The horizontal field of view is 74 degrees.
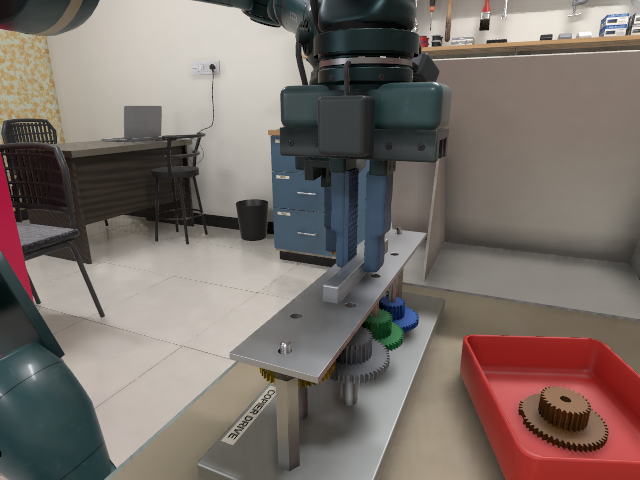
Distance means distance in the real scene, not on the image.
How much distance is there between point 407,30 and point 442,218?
399 mm

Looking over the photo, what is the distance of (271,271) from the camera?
2649 millimetres

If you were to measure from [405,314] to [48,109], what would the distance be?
15.154 feet

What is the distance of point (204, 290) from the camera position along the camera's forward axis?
237.8 cm

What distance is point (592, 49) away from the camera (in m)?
2.273

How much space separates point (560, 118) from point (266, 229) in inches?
114.45

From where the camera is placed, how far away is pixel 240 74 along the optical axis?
317.2 cm

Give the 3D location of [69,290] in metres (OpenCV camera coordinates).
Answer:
(-1.408, 0.284, 2.381)

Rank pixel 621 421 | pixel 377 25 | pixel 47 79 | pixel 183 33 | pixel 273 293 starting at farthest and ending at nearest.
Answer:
pixel 47 79
pixel 183 33
pixel 273 293
pixel 621 421
pixel 377 25

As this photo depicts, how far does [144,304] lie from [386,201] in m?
2.167

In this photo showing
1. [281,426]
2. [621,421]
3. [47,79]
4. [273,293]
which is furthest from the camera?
[47,79]

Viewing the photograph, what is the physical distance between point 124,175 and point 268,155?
1.039m

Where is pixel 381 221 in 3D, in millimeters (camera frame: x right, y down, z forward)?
(44, -13, 302)

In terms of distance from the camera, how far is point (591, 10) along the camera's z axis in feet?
7.316

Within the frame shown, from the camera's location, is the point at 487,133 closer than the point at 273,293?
Yes

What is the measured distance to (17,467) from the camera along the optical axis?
0.464 meters

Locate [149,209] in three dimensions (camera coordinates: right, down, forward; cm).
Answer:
(-153.4, -27.4, 381.1)

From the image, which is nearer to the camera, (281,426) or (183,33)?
(281,426)

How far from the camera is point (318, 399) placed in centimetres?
30.2

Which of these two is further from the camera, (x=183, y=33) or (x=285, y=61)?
(x=183, y=33)

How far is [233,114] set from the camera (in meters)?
3.290

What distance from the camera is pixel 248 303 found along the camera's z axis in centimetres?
221.5

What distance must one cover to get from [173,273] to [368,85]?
2.557 meters
